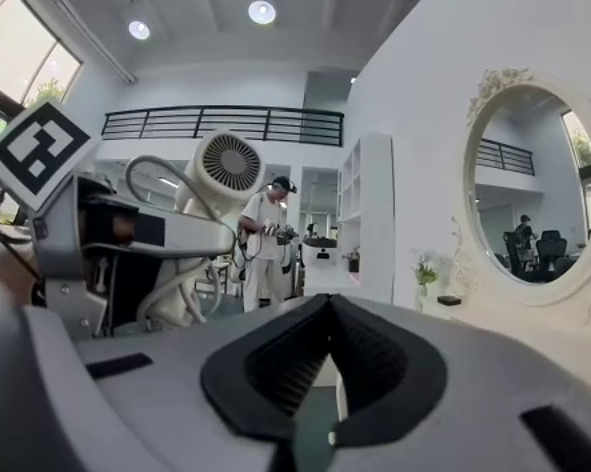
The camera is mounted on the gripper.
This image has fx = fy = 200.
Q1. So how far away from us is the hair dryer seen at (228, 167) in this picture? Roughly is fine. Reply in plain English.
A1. The hair dryer seen at (228, 167) appears at a camera distance of 7in.

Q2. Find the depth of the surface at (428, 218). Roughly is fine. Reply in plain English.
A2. The surface at (428, 218) appears at a camera distance of 33in.

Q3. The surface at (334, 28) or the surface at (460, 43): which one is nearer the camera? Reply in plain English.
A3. For the surface at (334, 28) versus the surface at (460, 43), closer to the camera is the surface at (460, 43).

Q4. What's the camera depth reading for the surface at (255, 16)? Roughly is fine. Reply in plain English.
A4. Looking through the camera, the surface at (255, 16) is about 101in away.

